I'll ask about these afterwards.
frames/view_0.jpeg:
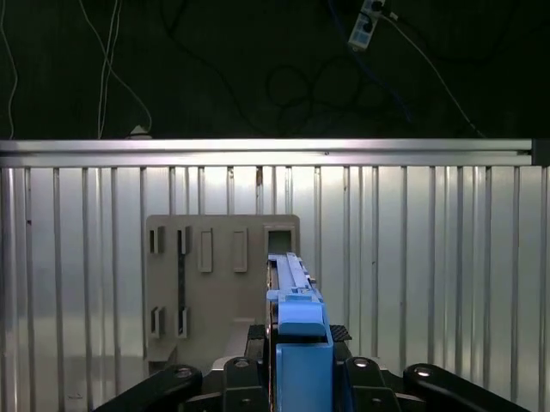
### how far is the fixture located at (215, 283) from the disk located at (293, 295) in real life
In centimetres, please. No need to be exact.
~33 cm

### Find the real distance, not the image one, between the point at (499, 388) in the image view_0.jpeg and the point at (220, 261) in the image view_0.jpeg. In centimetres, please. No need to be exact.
I'd say 43 cm.

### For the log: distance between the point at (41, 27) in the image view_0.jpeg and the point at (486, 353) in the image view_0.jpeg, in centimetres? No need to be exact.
They're about 169 cm apart.

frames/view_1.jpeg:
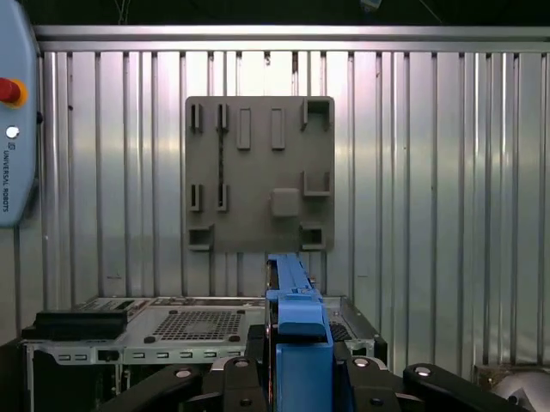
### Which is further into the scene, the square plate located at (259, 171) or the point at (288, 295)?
I'd go with the square plate located at (259, 171).

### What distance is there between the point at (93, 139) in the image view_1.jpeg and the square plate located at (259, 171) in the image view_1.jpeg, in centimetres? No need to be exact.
About 24 cm apart.

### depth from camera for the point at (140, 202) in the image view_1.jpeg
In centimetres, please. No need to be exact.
Roughly 49 cm.

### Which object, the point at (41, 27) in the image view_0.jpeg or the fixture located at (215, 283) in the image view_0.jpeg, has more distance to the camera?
The point at (41, 27) in the image view_0.jpeg.

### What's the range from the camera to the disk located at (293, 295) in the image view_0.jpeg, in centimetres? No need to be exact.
Looks like 15 cm.

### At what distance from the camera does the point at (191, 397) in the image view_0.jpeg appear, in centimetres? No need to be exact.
That's 10 cm.

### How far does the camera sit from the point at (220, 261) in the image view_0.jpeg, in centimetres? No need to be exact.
Looks like 46 cm.

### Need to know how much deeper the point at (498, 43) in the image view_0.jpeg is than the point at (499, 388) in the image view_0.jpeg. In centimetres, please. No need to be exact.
80 cm.

